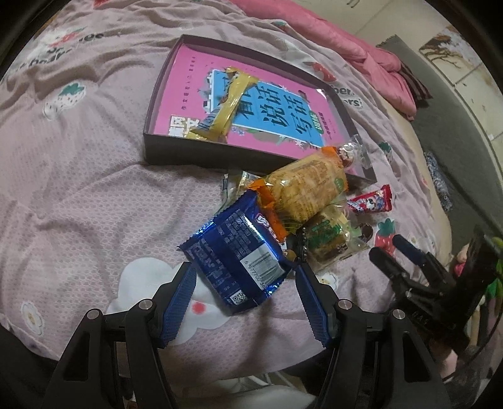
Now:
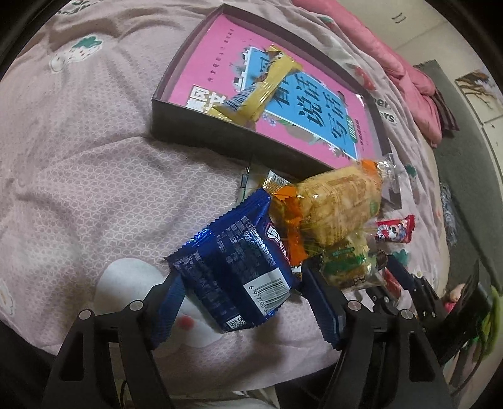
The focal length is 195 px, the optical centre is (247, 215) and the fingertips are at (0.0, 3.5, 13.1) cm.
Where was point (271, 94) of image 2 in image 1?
[234, 110]
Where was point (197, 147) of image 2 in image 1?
[184, 164]
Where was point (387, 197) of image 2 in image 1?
[361, 174]
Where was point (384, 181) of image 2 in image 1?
[353, 161]
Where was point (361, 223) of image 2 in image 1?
[330, 198]
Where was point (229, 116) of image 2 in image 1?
[204, 135]
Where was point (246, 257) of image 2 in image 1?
[239, 237]
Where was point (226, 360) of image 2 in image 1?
[239, 338]
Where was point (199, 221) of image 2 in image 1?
[195, 221]
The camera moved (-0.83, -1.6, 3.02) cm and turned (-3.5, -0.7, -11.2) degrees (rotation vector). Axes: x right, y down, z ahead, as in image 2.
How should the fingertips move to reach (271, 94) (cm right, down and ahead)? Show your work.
Same point in image 1: (234, 110)
Lens distortion: too large to triangulate
Depth ~ 12.7 cm
Right of the camera ~ 1.8 cm
Down from the camera ~ -9.3 cm
Offset = (right, down, depth) - fingertips = (1.8, -9.3, 12.7) - (0.0, 3.5, 13.1) = (1.8, -12.8, -0.4) cm
Between the fingers? no
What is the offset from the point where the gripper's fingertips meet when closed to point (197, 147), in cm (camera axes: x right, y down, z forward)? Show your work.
Same point in image 1: (184, 164)
Lens distortion: small
Without the rotation = (184, 164) rotated by (3.5, 0.7, 11.2) degrees = (198, 140)
Shift in y = 140 - 147 = -7 px, too small to triangulate
Depth ~ 12.4 cm
Right of the camera ~ -3.4 cm
Down from the camera ~ -4.7 cm
Offset = (right, down, depth) - fingertips = (-3.4, -4.7, 12.4) - (0.0, 3.5, 13.1) = (-3.4, -8.2, -0.7) cm
Between the fingers? no
